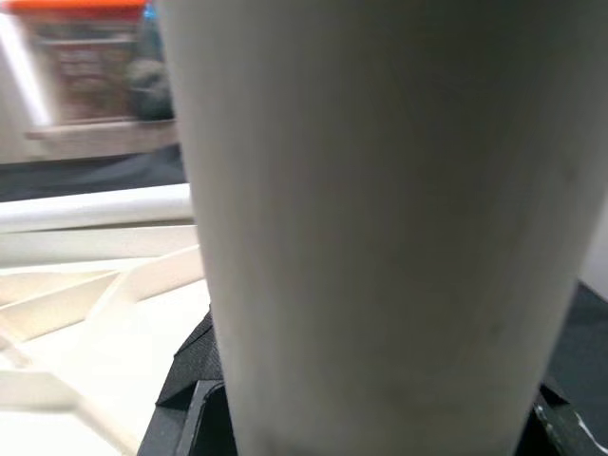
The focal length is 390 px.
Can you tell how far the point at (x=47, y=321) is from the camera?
I'd estimate 28.0 cm.
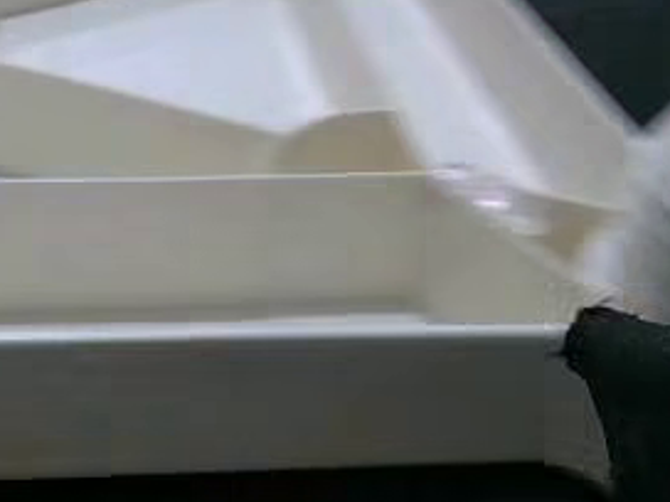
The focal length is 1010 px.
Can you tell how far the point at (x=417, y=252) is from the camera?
I'd estimate 21.2 cm.
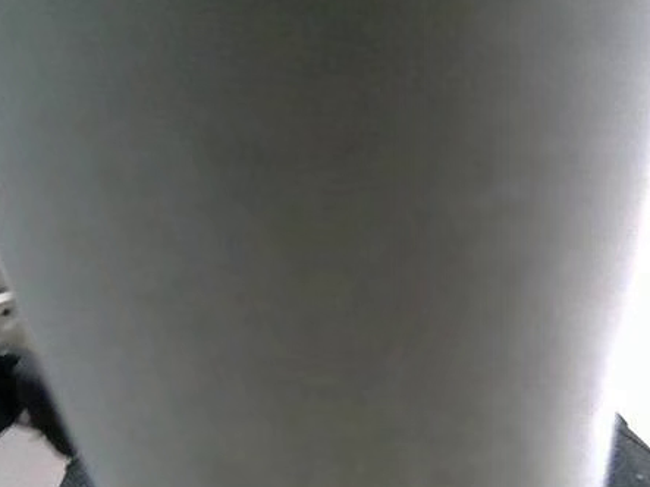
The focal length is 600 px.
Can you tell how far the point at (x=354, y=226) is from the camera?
I'd estimate 4.2 cm.
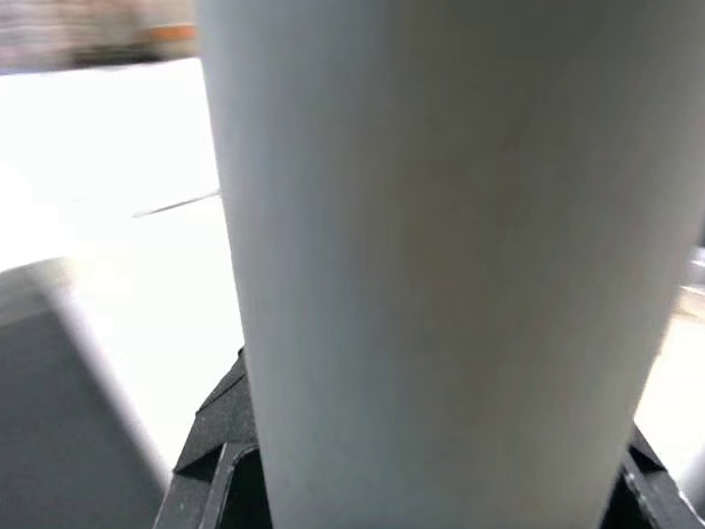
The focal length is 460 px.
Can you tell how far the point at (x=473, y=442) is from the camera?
I'd estimate 5.3 cm.
